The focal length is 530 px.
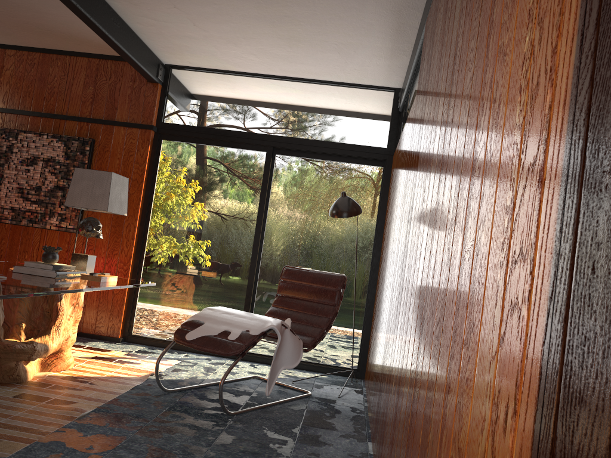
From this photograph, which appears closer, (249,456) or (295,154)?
(249,456)

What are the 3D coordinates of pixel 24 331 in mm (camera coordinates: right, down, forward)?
(-1731, 630, 3255)

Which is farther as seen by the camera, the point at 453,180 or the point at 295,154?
the point at 295,154

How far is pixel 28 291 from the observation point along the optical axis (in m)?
2.38

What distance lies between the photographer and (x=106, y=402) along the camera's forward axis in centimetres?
299

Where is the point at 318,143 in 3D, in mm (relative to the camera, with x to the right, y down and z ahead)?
(115, -766, 4734)

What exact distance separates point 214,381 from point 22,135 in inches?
116

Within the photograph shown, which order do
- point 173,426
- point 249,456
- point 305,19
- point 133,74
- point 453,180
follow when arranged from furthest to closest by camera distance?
point 133,74 > point 305,19 > point 173,426 > point 249,456 > point 453,180

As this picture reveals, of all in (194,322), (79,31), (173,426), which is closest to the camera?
(173,426)

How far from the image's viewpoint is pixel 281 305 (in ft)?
13.6

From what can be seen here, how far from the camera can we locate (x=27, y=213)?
15.7ft

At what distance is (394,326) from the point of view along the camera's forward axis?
2471mm

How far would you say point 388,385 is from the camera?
2.41 m

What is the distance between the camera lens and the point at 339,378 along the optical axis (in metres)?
4.48

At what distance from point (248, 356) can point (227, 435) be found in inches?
76.2

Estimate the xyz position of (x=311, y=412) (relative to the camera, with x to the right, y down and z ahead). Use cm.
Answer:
(4, 116, 335)

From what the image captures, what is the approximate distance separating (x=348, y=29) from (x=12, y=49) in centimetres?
334

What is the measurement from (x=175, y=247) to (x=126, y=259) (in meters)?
0.45

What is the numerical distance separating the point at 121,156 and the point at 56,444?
3.03m

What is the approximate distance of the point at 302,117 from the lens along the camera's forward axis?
4.78m

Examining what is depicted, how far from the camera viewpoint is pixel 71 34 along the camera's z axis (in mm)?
4494

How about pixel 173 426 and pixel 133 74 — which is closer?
pixel 173 426

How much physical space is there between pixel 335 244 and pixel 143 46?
2.34m
